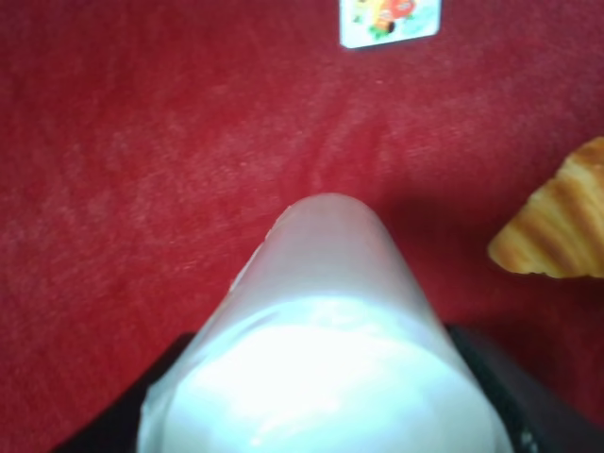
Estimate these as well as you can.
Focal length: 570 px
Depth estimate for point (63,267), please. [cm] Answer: 34.6 centimetres.
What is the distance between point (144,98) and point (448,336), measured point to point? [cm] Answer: 27.1 centimetres.
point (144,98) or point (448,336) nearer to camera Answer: Point (448,336).
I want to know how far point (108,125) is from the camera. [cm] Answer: 33.6 centimetres.
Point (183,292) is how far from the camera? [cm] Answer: 35.0 centimetres.
